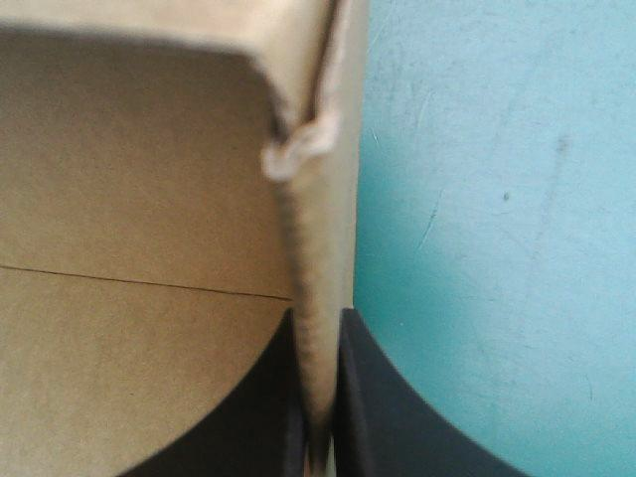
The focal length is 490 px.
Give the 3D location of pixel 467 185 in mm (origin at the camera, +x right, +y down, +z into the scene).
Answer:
(78, -16, 254)

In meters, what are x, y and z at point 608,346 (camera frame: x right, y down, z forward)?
(0.140, 0.063, 0.238)

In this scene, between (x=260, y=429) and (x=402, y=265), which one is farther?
(x=402, y=265)

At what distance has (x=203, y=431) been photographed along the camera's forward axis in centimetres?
7.0

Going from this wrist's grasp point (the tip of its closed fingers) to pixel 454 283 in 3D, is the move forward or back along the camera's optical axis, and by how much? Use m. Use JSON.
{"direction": "forward", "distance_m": 0.131}

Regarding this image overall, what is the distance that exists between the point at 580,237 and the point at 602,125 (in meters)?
0.056

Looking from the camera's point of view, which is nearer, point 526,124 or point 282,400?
point 282,400

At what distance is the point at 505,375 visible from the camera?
246mm

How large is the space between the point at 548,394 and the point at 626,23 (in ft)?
0.612

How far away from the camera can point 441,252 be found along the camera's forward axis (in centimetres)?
25.5

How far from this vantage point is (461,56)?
0.259 m

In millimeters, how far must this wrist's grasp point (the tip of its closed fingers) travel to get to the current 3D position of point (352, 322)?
17

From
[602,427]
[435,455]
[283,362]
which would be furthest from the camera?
[602,427]

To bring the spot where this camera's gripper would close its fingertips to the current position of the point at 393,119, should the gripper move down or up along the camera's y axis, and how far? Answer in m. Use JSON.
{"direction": "up", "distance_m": 0.084}

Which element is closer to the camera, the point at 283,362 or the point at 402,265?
the point at 283,362

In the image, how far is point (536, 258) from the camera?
246 millimetres

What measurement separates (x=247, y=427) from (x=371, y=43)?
0.779 ft

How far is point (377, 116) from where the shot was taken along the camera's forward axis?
0.266 meters

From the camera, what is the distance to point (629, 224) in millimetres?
239

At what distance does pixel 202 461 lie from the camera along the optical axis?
6.1cm

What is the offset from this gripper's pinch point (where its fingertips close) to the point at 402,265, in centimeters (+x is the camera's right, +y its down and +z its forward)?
(4.4, -0.6, 13.6)

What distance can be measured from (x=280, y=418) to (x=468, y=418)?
0.206 m

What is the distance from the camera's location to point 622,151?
24.1cm

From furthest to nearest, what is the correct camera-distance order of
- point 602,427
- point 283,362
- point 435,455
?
1. point 602,427
2. point 283,362
3. point 435,455

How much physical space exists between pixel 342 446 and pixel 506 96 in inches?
8.55

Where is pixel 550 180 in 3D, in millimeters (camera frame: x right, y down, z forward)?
(116, -18, 247)

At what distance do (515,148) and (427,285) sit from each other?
83 mm
